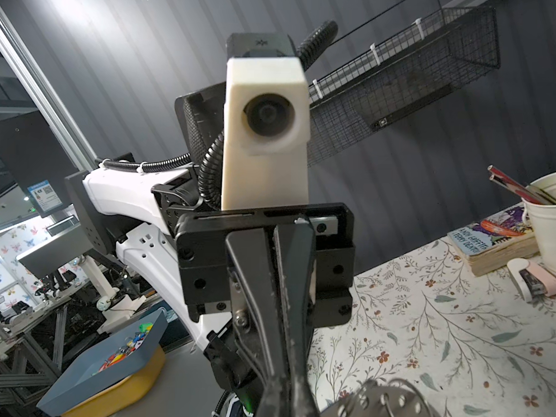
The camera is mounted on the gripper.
If you kept only the pixel columns with index below width / 2, would the book still be visible?
Answer:
no
If this image were projected onto a see-through screen, is the book on the right or left for viewers on the projector's side?
Answer:
right
